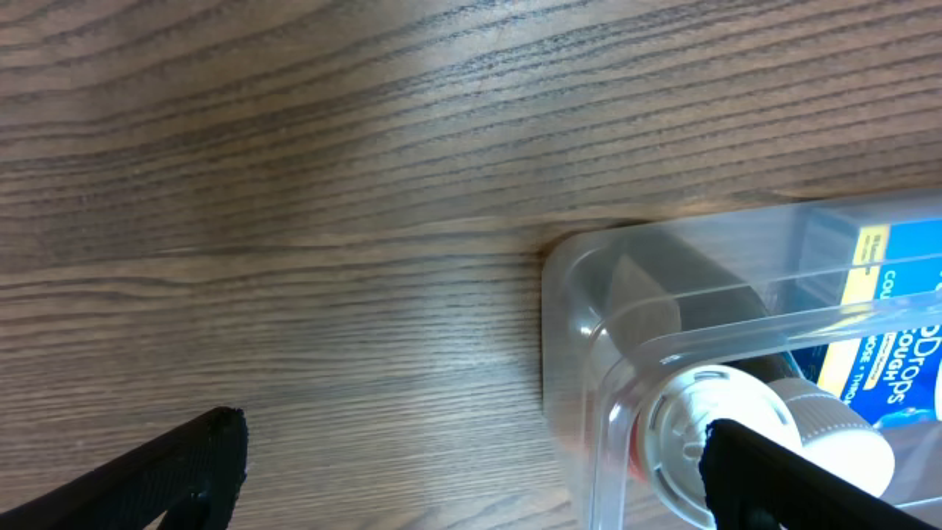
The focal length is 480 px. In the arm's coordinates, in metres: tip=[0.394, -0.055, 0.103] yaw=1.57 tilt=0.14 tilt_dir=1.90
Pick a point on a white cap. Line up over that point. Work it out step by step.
White cap: pixel (848, 449)
Where the gripper would land: (434, 241)
Offset right in the image: about 0.086 m
Offset up in the image: about -0.011 m
Image right, in the arm's axes = (cos(yaw), sin(yaw)) = (cos(1.57), sin(1.57)) = (0.001, 1.000)
Image up, in the arm's axes = (-sin(yaw), cos(yaw)) = (-1.000, 0.001)
Move = offset right * image right + offset up * image up = 0.086 * (0.001, 1.000) + (-0.011) * (-1.000, 0.001) = (0.011, 0.086) m
Goal = tip + move = (0.394, -0.055) + (0.011, 0.086) = (0.405, 0.031) m
Distance to move = sqrt(0.011^2 + 0.086^2) = 0.087 m
Lined up already (within 0.02 m)? 0.087 >= 0.02, so no
